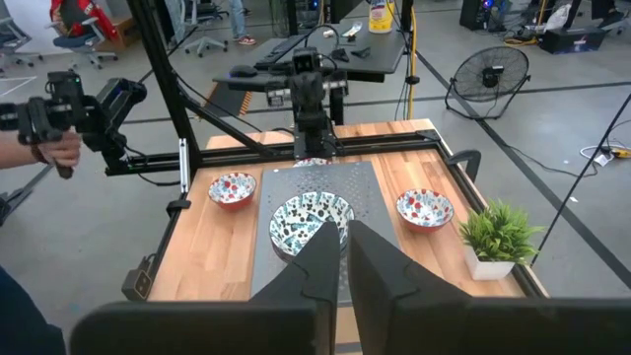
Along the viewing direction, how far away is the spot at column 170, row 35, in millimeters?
4684
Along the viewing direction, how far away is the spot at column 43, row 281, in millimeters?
1705
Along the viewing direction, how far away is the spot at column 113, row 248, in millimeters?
1851
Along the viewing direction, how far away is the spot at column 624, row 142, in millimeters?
2296
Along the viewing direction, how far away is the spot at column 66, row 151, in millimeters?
731
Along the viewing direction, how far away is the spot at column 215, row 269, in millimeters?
672
